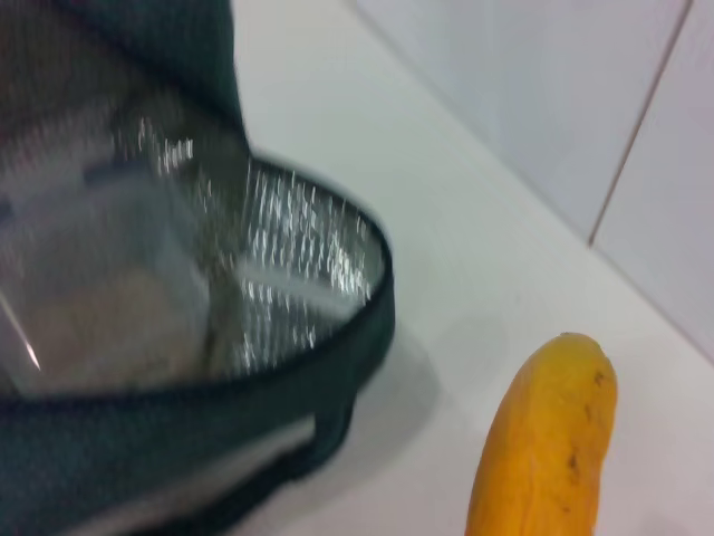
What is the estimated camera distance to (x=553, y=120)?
41.2 cm

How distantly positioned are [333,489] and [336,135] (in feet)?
0.927

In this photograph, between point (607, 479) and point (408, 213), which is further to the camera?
point (408, 213)

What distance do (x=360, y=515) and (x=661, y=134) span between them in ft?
0.801

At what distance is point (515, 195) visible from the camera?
476 millimetres

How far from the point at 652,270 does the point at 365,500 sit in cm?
21.4

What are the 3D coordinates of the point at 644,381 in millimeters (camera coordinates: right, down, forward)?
(158, 63, 385)

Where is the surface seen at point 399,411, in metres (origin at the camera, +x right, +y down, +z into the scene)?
(0.019, 0.076, 0.363)

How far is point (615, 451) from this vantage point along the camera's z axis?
1.161 ft

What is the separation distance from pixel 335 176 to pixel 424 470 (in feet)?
0.753

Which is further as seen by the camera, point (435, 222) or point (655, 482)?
point (435, 222)

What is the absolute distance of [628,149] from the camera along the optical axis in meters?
0.374

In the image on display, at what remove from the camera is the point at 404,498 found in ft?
1.082

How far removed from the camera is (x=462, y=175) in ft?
1.628

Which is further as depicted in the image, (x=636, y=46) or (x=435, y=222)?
(x=435, y=222)

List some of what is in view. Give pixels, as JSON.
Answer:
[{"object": "clear lunch box", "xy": [106, 262]}]

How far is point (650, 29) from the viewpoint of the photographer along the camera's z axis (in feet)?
1.081

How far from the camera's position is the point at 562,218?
1.462 feet
